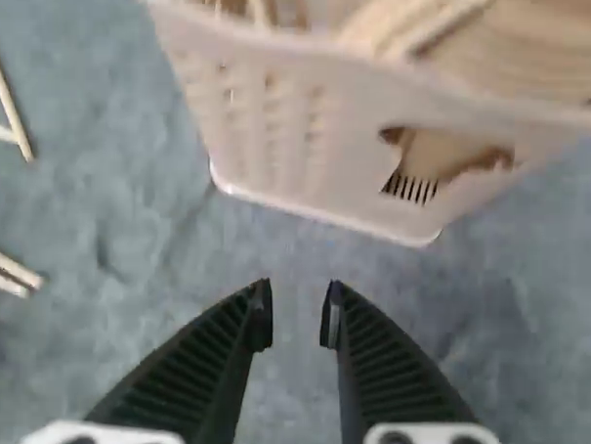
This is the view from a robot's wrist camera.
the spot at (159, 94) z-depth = 27.5 centimeters.
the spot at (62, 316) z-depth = 23.8 centimeters.
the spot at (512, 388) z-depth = 23.7 centimeters.
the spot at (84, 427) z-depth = 7.5 centimeters.
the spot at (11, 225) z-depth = 25.1 centimeters.
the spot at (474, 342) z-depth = 24.3 centimeters.
